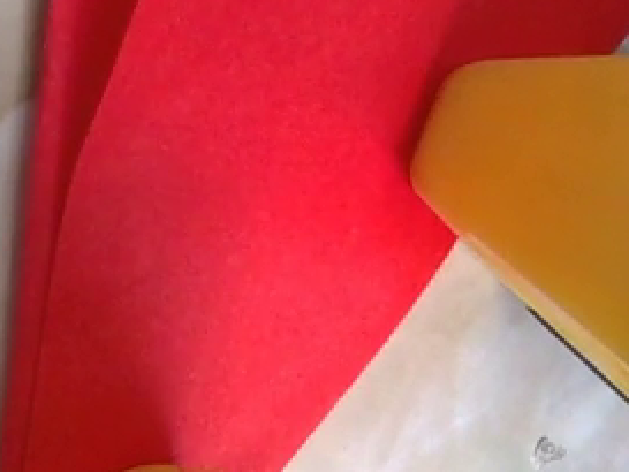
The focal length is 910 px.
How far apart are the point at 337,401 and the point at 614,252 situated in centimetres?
4.1

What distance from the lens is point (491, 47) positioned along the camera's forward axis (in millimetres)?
109

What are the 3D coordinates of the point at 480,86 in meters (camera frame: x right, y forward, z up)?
(0.017, 0.097, 0.016)

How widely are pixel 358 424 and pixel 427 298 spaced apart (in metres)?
0.018

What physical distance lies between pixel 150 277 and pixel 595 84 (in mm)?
44

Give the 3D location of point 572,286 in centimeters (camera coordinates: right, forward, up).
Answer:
(2.2, 8.3, -0.4)

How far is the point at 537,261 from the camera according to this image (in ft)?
0.281

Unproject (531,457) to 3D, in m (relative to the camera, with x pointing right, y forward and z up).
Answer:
(0.034, 0.157, -0.036)

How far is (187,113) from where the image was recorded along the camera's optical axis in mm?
79

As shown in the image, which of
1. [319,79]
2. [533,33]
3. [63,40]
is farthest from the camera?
[533,33]

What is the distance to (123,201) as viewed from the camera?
77mm

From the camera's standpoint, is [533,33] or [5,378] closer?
[5,378]

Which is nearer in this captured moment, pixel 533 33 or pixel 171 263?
pixel 171 263

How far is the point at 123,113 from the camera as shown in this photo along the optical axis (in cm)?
7.4

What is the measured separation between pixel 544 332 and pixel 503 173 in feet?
0.196

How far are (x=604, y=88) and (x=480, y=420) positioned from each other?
0.068 meters

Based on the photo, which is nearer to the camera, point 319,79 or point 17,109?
point 17,109

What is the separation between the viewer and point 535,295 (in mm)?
89

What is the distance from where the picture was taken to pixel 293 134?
3.53 inches

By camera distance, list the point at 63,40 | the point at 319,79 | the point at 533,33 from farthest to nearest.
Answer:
the point at 533,33
the point at 319,79
the point at 63,40

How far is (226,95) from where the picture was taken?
0.268 ft

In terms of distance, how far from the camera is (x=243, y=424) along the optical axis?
9.9 cm
